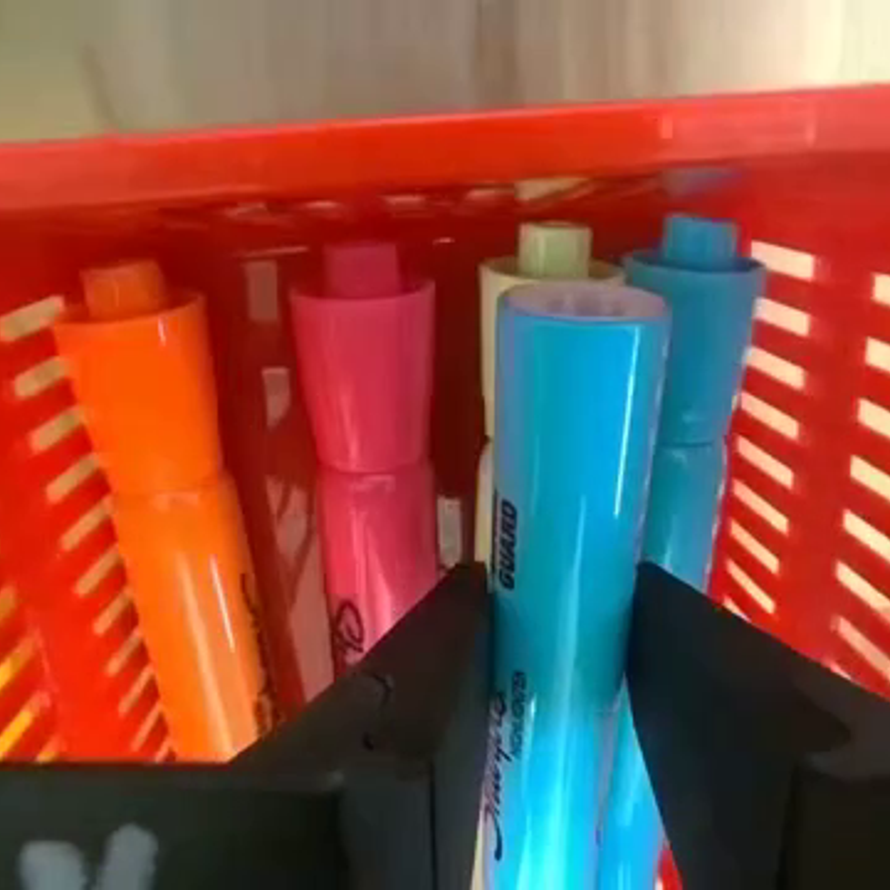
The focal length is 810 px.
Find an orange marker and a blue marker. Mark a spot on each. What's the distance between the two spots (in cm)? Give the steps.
Orange marker: at (137, 347), depth ~ 9.4 cm
Blue marker: at (582, 332), depth ~ 6.9 cm
Gap across the image ~ 4.9 cm
Depth gap = 9.4 - 6.9 = 2.5 cm
Distance = sqrt(gap across the image**2 + depth gap**2) = sqrt(4.9**2 + 2.5**2) = 5.5 cm
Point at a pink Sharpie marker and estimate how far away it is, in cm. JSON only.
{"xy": [362, 322], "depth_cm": 9.2}
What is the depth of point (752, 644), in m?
0.077
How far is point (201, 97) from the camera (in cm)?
10.0
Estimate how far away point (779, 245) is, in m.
0.096
